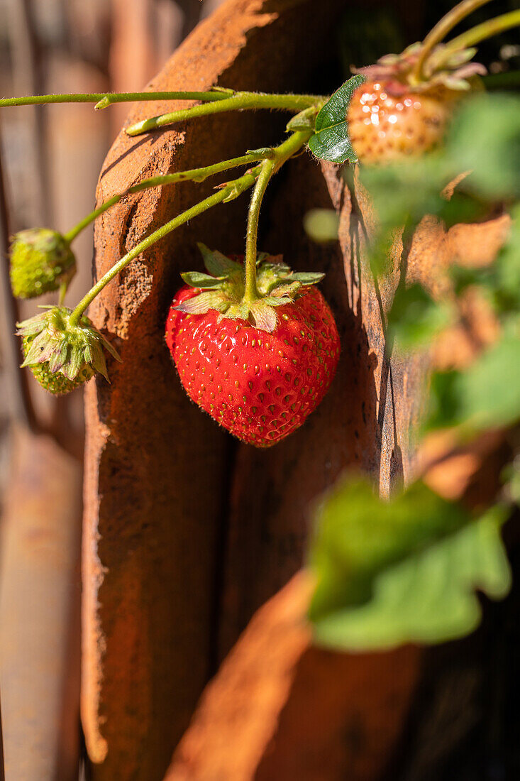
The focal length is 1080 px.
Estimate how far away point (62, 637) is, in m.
0.272
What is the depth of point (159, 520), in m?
0.260
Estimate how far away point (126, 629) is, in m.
0.264
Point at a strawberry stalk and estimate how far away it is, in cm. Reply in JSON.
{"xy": [208, 203], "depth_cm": 19.5}
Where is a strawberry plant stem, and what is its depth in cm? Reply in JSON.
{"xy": [164, 180], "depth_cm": 19.7}
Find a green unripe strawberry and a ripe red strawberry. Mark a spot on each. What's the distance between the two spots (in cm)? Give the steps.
Green unripe strawberry: pixel (63, 349), depth ~ 19.7 cm
Ripe red strawberry: pixel (256, 359), depth ~ 20.3 cm
Difference in the image plane ~ 3.5 cm
Depth difference = 20.3 - 19.7 = 0.6 cm
Total distance = sqrt(difference in the image plane**2 + depth difference**2) = sqrt(3.5**2 + 0.6**2) = 3.6 cm
